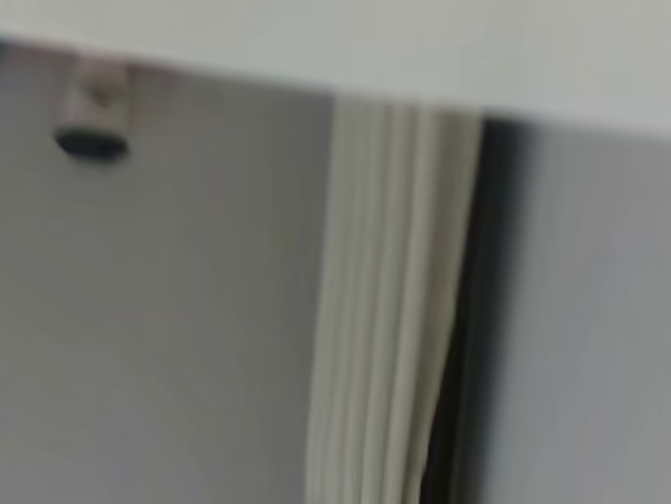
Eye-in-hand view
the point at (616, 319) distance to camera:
0.93 m
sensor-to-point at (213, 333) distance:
1.51 m
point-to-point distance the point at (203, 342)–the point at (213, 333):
0.02 m
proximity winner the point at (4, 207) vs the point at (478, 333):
The point at (478, 333)
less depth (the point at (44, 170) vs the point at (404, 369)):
The point at (404, 369)
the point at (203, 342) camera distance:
1.51 m
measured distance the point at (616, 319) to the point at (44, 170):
0.86 m
